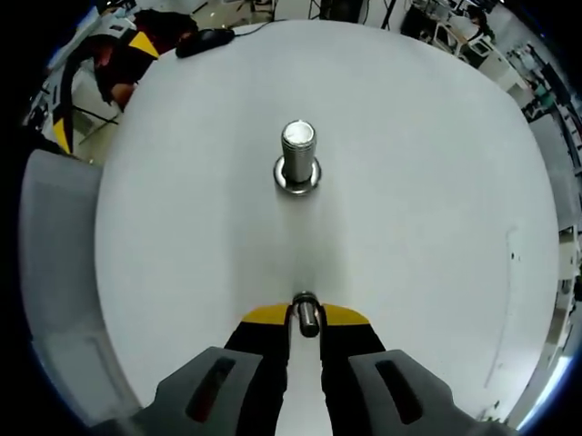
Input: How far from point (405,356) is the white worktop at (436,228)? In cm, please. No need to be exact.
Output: 14 cm
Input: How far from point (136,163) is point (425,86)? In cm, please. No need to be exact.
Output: 40 cm
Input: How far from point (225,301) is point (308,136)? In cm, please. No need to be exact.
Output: 13 cm
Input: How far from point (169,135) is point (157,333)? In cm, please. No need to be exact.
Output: 21 cm
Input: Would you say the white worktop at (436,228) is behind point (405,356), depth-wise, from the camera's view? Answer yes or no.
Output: Yes
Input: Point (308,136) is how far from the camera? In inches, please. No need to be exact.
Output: 4 in
